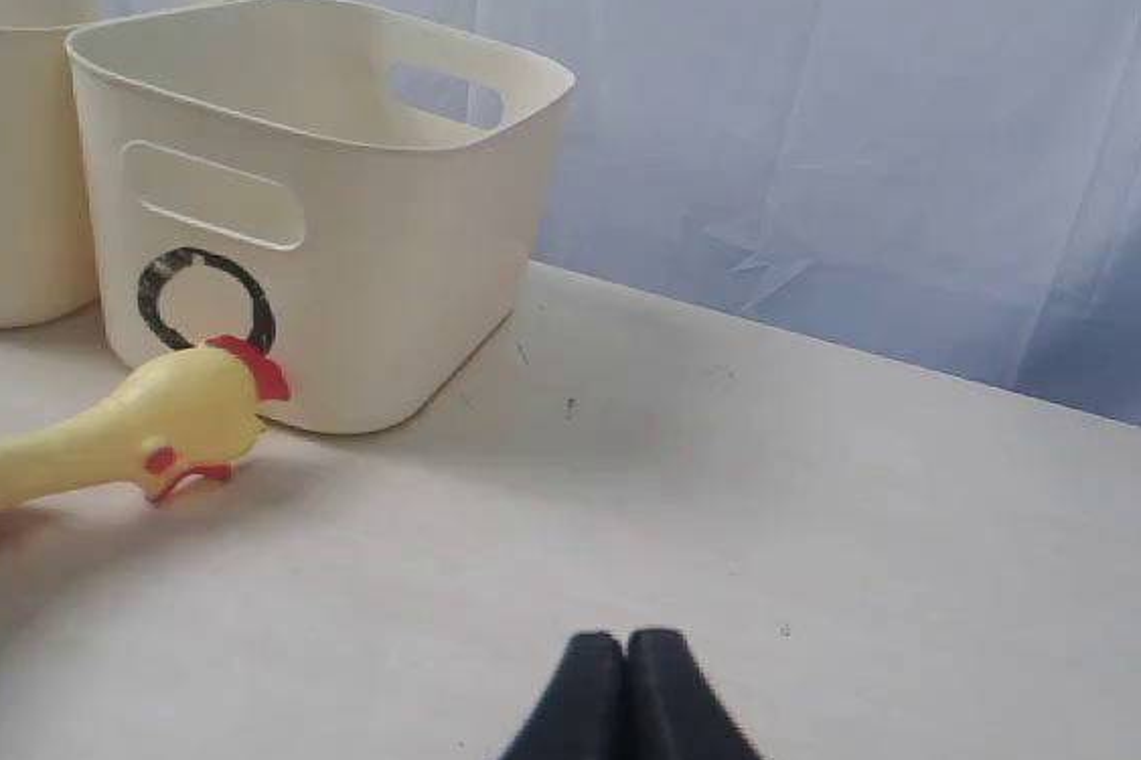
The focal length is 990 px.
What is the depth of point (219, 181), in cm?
41.1
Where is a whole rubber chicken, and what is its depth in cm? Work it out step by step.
Pixel: (179, 418)
Endpoints: (114, 392), (150, 500)
Apparent size = √((150 − 114)² + (500 − 392)²) = 114 px
Real size ≈ 4.3 cm
Depth = focal length × real size / apparent size = 990 × 4.3 / 114 = 37.3 cm
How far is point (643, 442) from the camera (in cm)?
51.1
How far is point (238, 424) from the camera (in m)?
0.40
